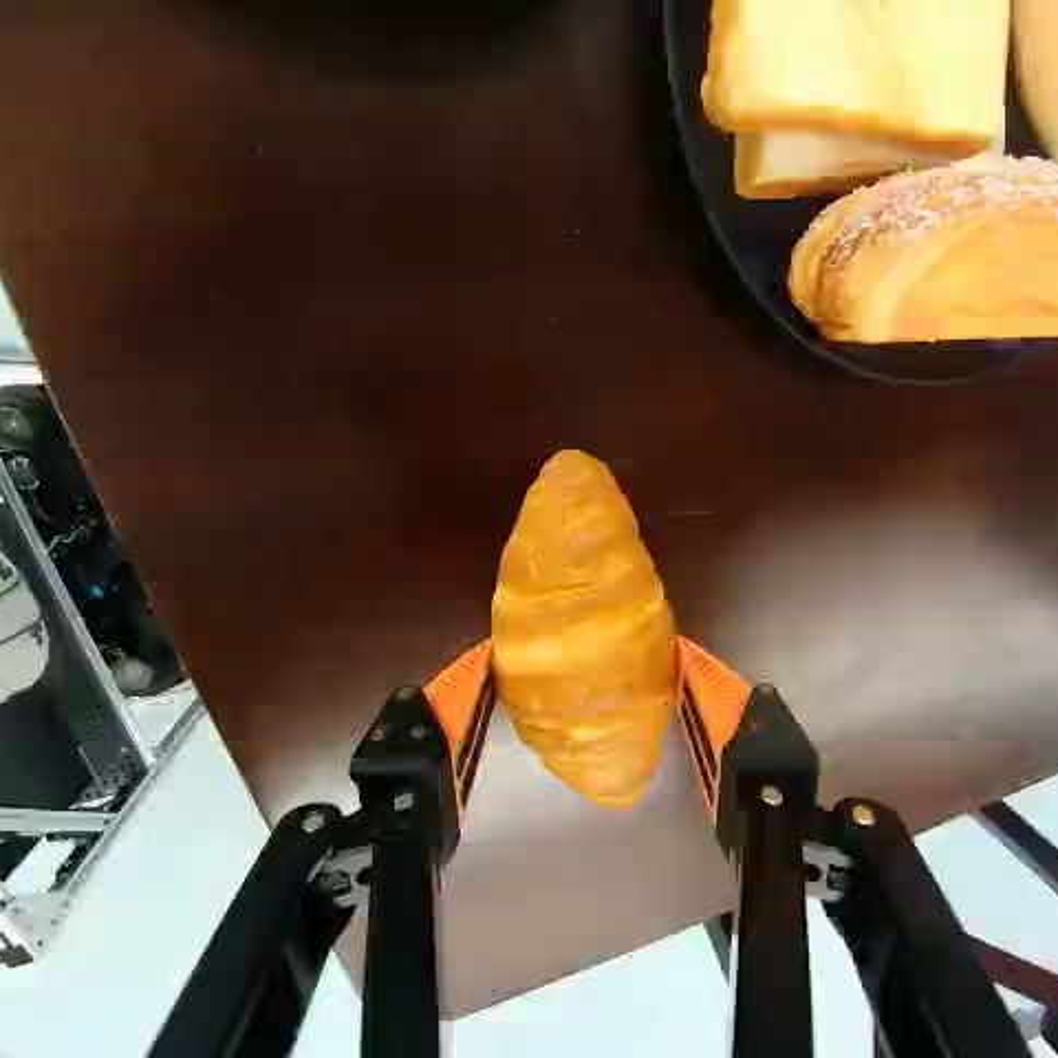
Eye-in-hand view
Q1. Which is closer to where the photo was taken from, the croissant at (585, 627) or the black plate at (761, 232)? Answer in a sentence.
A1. Depth-wise, of the croissant at (585, 627) and the black plate at (761, 232), the nearer is the croissant.

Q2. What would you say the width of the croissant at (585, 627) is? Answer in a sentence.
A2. The real width of the croissant at (585, 627) is roughly 61 millimetres.

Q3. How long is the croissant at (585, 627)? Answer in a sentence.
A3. The longest measurement of the croissant at (585, 627) is around 122 millimetres.

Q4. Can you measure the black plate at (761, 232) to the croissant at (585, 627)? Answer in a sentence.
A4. The croissant at (585, 627) lies at a distance from the black plate at (761, 232) of about 170 millimetres.

